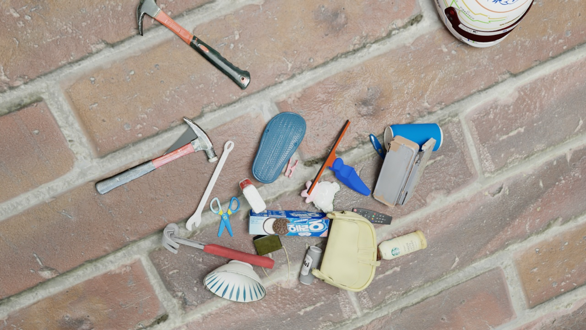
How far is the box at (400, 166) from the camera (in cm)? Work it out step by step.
Edge pixels: (412, 141), (388, 206)
Actual size parallel to the image plane: about 19.2 cm
Size in the image = sqrt((412 - 388)^2 + (206 - 141)^2) = 69 px
Focal length: about 420 px
Distance = focal length * actual size / size in the image = 420 * 19.2 / 69 = 116.9 cm
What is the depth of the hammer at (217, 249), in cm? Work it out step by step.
Edge pixels: (164, 229), (271, 268)
Actual size parallel to the image plane: about 31.4 cm
Size in the image = sqrt((271 - 164)^2 + (268 - 229)^2) = 114 px
Distance = focal length * actual size / size in the image = 420 * 31.4 / 114 = 115.7 cm
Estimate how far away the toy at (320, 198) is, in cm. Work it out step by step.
Edge pixels: (301, 191), (338, 191)
Actual size parallel to the image plane: about 10.5 cm
Size in the image = 338 - 301 = 37 px
Distance = focal length * actual size / size in the image = 420 * 10.5 / 37 = 119.2 cm
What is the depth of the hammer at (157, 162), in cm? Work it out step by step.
Edge pixels: (95, 184), (214, 150)
Actual size parallel to the image plane: about 33.2 cm
Size in the image = sqrt((214 - 95)^2 + (184 - 150)^2) = 124 px
Distance = focal length * actual size / size in the image = 420 * 33.2 / 124 = 112.5 cm
